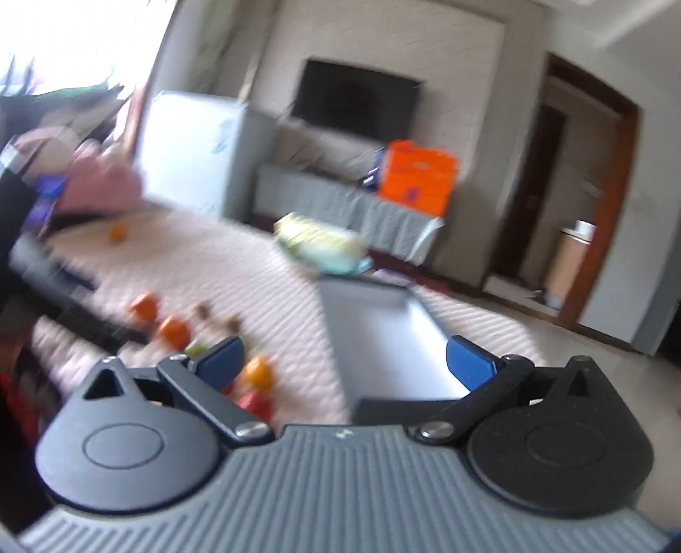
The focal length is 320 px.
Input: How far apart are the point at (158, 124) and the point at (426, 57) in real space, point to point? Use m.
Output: 2.00 meters
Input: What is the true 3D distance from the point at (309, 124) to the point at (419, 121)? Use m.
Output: 0.82 meters
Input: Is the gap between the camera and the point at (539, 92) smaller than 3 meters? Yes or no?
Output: yes
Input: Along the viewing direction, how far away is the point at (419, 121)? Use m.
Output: 2.07 meters
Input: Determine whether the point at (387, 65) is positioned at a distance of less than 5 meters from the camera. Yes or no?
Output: yes
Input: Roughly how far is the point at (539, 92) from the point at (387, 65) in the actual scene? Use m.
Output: 1.17 meters
